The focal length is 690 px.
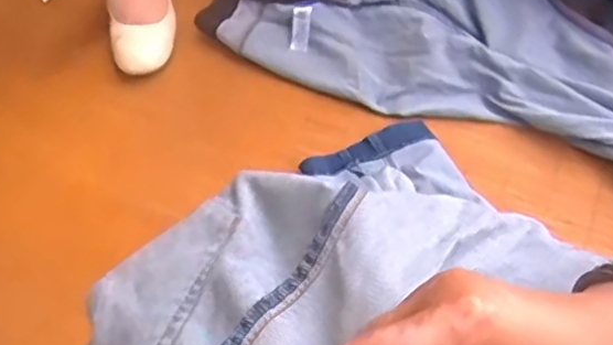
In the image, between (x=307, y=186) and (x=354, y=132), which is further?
(x=354, y=132)

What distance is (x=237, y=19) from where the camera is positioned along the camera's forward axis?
1.03 metres

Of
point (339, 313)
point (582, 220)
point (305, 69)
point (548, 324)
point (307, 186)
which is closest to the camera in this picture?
point (548, 324)

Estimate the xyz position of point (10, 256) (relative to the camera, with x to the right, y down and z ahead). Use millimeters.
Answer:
(-392, 112, 937)

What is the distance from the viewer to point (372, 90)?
38.89 inches

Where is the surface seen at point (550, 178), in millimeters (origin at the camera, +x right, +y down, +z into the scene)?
(333, 8, 917)

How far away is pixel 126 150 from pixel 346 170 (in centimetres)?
32.1

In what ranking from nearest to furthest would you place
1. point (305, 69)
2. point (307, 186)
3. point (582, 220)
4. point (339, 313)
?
point (339, 313)
point (307, 186)
point (582, 220)
point (305, 69)

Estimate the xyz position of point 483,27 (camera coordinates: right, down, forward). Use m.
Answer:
(0.265, -0.216, 1.017)

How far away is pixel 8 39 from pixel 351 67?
50.9cm

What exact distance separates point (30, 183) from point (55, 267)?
126 mm

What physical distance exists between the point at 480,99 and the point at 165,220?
0.47 m

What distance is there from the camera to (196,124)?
39.50 inches

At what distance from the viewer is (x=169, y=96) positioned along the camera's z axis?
3.348 ft

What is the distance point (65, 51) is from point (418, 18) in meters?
0.52

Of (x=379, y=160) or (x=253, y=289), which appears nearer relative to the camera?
(x=253, y=289)

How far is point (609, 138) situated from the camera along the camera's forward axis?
902mm

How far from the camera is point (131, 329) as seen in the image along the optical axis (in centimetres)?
35.7

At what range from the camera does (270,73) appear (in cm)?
101.0

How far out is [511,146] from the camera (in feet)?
3.09

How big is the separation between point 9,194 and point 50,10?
283 mm

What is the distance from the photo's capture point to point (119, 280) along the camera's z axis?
1.297 feet

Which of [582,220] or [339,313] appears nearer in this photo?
[339,313]
